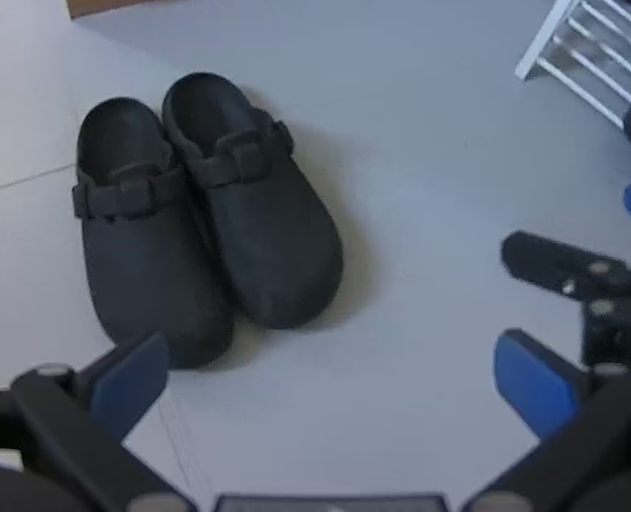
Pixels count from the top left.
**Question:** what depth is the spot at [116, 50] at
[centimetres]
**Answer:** 65.3 cm from the camera.

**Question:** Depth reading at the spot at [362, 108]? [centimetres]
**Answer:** Somewhere near 66.5 cm.

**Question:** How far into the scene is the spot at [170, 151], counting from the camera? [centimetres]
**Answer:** That's 51.2 cm.

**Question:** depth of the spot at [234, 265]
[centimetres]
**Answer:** Roughly 51.6 cm from the viewpoint.

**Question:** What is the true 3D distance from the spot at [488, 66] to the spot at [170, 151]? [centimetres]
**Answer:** My estimate is 45.2 cm.

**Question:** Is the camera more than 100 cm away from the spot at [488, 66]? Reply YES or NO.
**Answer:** NO

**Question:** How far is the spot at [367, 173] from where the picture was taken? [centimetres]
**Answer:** 63.0 cm from the camera.

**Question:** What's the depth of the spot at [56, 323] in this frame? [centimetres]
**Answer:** It's roughly 51.1 cm from the lens.

